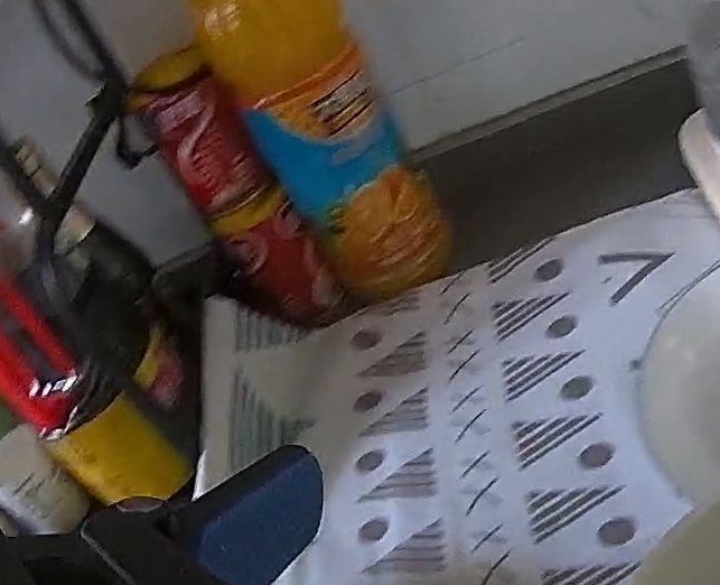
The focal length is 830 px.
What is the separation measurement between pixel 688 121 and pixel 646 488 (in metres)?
0.261

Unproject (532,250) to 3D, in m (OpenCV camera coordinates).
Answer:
(0.108, -0.026, 0.515)

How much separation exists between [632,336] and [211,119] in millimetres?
283

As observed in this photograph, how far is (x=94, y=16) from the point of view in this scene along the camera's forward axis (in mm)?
513

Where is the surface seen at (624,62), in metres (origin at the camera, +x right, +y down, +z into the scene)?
(0.179, -0.161, 0.541)

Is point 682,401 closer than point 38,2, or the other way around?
point 682,401

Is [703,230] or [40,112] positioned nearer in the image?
[703,230]

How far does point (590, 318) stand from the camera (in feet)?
1.489

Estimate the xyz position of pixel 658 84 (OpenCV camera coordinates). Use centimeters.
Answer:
(20.1, -14.4, 53.1)

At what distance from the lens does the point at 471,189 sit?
1.871 ft

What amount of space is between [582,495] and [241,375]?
22.3 centimetres

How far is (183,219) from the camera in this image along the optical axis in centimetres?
59.8

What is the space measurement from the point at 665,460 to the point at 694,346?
0.068m

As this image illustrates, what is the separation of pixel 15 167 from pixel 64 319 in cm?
7.8

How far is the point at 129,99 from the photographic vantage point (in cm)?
50.2

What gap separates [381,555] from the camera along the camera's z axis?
1.354 ft

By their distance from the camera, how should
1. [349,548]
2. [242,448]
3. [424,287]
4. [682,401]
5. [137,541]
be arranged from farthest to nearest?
[424,287]
[242,448]
[349,548]
[682,401]
[137,541]

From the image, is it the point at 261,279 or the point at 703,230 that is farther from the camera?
the point at 261,279

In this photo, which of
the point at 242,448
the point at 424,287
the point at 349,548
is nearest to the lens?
the point at 349,548

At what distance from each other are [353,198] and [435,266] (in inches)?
3.05

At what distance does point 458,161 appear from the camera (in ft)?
1.872

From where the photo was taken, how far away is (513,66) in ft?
1.795

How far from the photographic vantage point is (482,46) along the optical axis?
0.537 m
